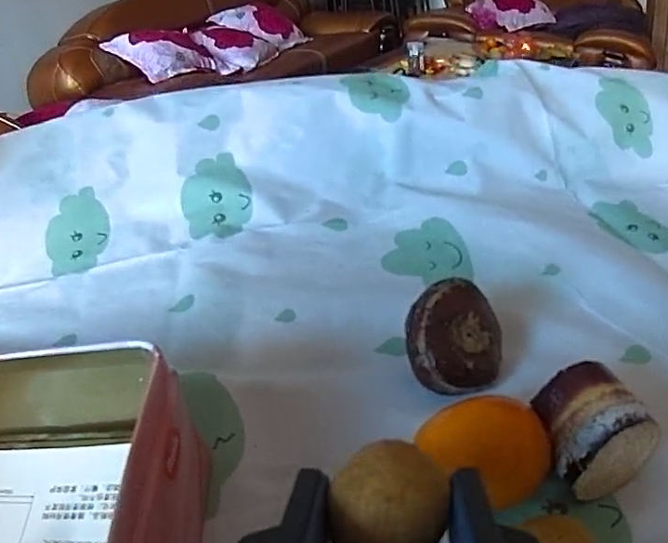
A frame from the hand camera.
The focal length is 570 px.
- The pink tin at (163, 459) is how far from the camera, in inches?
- 5.5 in.
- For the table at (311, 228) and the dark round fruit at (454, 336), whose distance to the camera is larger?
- The table.
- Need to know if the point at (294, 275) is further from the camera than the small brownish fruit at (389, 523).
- Yep.
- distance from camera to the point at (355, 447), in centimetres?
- 18.3 cm.
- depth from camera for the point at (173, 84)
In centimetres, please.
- 207.4 cm.
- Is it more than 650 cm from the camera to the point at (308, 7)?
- Nope.
